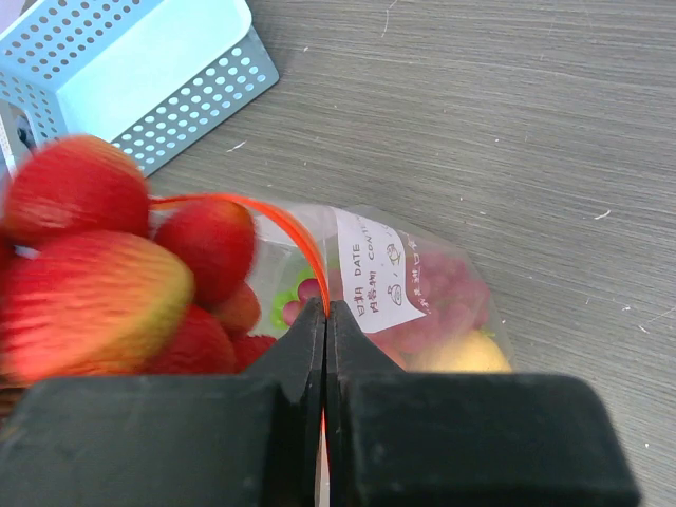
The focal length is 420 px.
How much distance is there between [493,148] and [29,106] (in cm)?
51.6

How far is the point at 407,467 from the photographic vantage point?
1.18 inches

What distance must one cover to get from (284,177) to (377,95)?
11.9 centimetres

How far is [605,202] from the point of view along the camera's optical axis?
1.047 feet

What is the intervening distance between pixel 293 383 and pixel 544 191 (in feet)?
1.064

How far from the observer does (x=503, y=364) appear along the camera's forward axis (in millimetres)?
308

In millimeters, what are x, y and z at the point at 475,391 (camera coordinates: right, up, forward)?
(12, -11, 34)

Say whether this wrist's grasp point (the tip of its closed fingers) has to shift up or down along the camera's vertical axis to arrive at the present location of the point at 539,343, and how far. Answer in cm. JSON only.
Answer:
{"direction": "down", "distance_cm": 4.9}

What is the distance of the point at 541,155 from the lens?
0.339m

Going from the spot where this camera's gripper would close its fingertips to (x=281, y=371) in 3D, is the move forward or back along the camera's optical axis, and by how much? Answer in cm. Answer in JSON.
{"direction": "back", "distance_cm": 6.6}

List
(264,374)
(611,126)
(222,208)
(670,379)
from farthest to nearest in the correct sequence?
(611,126)
(670,379)
(222,208)
(264,374)

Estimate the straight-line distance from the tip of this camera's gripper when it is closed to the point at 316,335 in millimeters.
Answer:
43

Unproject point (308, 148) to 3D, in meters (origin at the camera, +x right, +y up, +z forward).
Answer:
(-0.023, 0.108, 0.409)

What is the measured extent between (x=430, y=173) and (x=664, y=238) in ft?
0.596

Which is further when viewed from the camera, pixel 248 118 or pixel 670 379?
pixel 248 118

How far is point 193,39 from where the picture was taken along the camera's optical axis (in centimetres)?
47.1

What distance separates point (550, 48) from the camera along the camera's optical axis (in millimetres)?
348

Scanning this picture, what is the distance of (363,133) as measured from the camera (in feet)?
1.287

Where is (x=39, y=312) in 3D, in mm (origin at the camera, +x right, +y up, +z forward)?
(-55, -10, 77)

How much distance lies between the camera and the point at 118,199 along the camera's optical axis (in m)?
0.104

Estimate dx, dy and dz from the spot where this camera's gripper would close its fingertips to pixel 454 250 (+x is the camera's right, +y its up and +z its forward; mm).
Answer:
(106, 24, 201)

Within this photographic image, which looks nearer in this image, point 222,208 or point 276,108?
point 222,208

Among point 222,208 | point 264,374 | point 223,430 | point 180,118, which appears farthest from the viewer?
point 180,118

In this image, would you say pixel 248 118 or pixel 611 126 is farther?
pixel 248 118

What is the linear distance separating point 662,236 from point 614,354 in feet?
0.311

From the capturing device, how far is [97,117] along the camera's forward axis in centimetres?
50.5

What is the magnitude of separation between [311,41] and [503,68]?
192 millimetres
